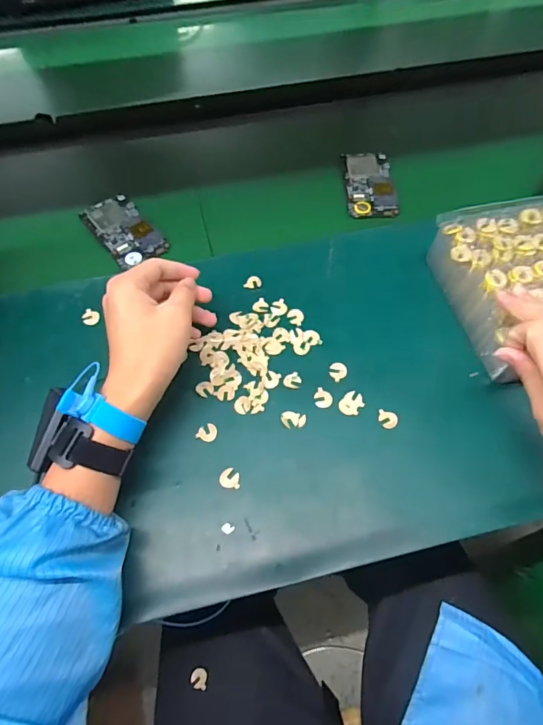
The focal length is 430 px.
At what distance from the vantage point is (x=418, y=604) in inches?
20.85

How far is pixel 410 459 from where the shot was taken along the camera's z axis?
400 millimetres

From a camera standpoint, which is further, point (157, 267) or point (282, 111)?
point (282, 111)

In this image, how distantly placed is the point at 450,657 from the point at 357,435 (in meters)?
0.289

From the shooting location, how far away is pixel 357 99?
2.974ft

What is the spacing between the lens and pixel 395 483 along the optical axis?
39.1 centimetres

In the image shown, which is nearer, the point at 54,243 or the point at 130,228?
the point at 130,228

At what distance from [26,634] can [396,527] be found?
0.285 m

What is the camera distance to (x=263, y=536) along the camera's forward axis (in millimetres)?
375

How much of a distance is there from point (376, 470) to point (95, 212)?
1.564 ft

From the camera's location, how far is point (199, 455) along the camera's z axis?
40.9cm

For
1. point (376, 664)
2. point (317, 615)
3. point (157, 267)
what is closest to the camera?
point (157, 267)

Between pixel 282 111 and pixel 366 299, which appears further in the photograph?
pixel 282 111

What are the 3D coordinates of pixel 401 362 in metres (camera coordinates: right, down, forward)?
(0.137, 0.000, 0.455)

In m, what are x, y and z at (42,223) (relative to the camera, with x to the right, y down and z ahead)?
(-0.351, -0.212, 0.661)

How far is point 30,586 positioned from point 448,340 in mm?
433

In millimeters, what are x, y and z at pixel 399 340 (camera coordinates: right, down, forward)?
(139, -24, 470)

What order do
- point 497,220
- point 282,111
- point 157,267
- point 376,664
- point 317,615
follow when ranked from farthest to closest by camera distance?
point 317,615 > point 282,111 > point 376,664 > point 497,220 > point 157,267

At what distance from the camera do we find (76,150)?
0.734 metres

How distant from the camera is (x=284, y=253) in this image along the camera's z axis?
21.03 inches

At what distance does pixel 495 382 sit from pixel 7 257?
2.062 ft

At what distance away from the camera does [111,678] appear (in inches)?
28.88

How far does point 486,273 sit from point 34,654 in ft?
1.595
